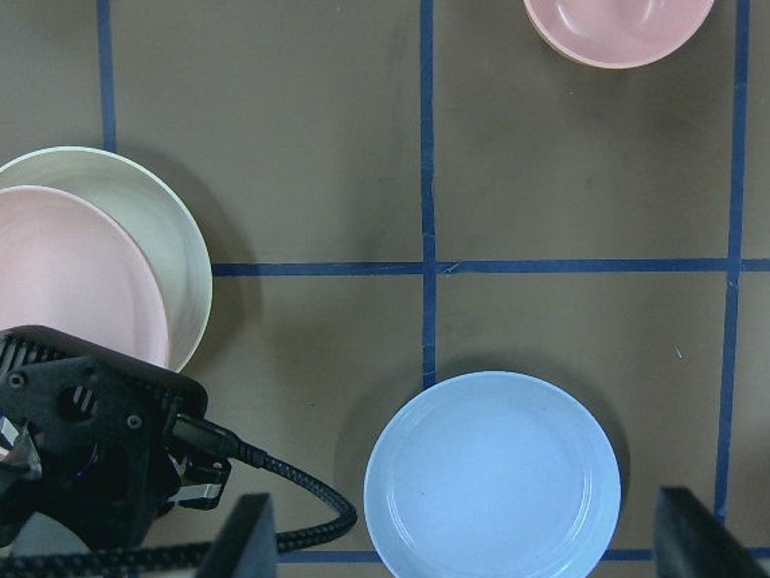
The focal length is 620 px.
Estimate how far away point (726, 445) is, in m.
0.508
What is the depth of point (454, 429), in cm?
50.3
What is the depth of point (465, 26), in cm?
47.2
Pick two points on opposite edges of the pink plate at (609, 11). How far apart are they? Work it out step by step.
Actual size ≈ 12.0 cm
Edges: (528, 12), (707, 12)
Size in pixels = 707 - 528 = 179 px
